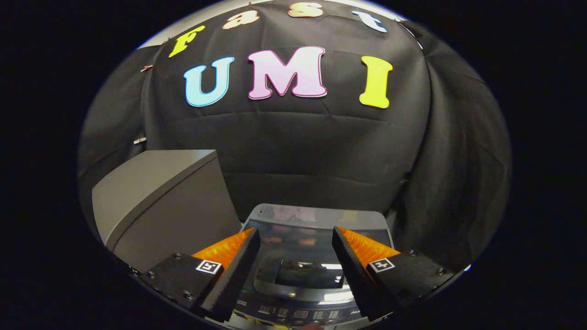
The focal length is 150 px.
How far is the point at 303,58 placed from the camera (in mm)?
385

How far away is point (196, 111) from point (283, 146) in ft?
1.506

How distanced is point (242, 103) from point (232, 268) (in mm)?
577

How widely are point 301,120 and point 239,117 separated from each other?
0.243 meters

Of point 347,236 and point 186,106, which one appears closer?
point 347,236

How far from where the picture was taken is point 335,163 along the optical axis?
0.580 metres

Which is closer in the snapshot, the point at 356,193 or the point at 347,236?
the point at 347,236

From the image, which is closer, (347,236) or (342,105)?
(347,236)

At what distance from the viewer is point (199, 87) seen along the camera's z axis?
44.5cm

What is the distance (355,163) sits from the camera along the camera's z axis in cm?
57.4

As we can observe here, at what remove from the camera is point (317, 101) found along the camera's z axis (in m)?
0.470

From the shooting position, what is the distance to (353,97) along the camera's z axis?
0.447 meters

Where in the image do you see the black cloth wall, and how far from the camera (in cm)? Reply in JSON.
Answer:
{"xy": [298, 151], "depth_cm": 56.7}

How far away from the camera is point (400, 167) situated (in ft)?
1.861

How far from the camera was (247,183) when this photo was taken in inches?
26.16

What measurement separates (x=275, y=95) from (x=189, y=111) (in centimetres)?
43.3

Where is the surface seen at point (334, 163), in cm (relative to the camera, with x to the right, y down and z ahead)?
(14.5, -1.9, 58.0)

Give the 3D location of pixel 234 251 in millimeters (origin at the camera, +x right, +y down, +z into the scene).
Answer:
(-49, 75, 89)
